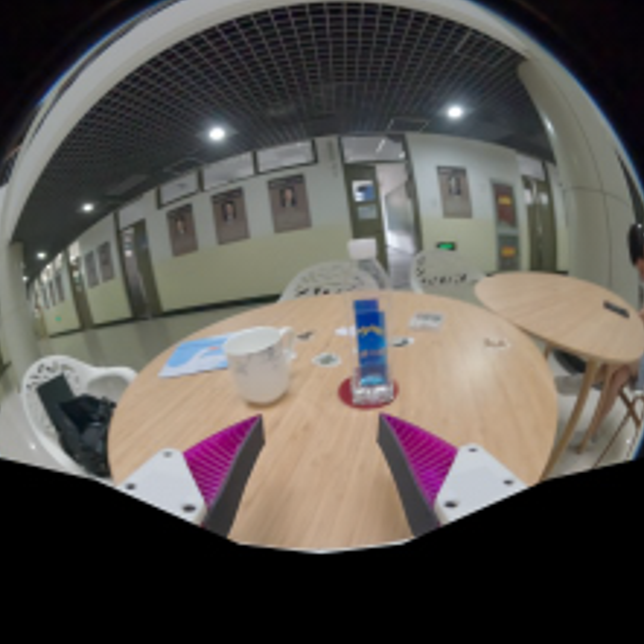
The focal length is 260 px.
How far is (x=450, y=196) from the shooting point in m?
3.279

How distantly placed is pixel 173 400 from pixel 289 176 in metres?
3.768

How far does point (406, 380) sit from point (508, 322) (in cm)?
55.6

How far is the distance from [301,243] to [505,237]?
356.7 cm

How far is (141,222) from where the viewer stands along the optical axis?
3.766 metres

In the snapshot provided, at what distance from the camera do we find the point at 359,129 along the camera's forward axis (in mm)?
2885

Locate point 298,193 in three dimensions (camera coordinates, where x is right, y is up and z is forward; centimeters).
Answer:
(-35.6, 197.2, 357.0)

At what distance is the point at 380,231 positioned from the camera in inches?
147.92

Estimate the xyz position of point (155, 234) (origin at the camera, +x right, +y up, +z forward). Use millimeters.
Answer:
(-3140, 1657, 3859)

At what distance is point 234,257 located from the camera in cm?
399.8

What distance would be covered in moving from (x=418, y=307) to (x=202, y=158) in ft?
12.550

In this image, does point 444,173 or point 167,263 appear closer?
point 444,173

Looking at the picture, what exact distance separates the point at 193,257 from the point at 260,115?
109.22 inches

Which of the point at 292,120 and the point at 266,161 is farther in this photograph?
the point at 266,161

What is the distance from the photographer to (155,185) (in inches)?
134.79

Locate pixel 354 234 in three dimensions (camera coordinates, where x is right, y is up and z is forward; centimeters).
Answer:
(49.7, 135.3, 377.3)

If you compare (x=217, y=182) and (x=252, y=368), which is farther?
(x=217, y=182)

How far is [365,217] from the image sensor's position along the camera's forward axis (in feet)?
12.072

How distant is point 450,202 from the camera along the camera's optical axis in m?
3.315

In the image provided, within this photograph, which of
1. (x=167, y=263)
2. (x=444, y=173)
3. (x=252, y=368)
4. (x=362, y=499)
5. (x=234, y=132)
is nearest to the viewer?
(x=362, y=499)

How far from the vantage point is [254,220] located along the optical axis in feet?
12.309

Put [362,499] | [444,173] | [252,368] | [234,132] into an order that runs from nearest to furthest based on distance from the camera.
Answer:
[362,499]
[252,368]
[234,132]
[444,173]

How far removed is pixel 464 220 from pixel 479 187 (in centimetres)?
68.3
